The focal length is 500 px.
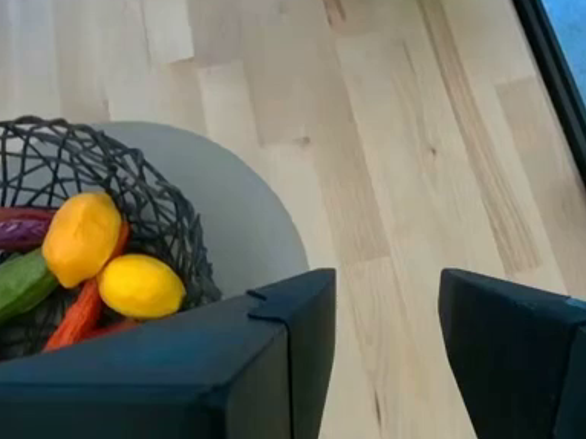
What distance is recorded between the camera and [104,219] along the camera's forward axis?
40.5 centimetres

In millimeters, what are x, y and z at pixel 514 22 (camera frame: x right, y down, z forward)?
(224, -200, 473)

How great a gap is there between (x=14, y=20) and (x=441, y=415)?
22.64 inches

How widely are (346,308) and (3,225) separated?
11.13 inches

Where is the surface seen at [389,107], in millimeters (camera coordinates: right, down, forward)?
(93, -107, 467)

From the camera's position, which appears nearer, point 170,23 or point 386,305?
point 386,305

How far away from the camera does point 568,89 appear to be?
0.447m

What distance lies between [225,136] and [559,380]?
443mm

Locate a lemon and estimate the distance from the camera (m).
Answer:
[139,288], 0.403 m

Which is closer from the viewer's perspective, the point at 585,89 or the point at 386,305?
the point at 386,305

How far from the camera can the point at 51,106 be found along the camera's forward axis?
51.5 cm

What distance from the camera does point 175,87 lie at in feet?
1.648

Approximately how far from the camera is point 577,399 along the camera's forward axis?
2.28 inches

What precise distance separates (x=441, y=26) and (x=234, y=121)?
0.228 m

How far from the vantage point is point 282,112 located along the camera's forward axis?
0.481 metres

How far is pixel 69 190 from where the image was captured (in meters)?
0.480

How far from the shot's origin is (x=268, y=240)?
1.481 ft

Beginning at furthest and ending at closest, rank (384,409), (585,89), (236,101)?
(585,89) > (236,101) > (384,409)
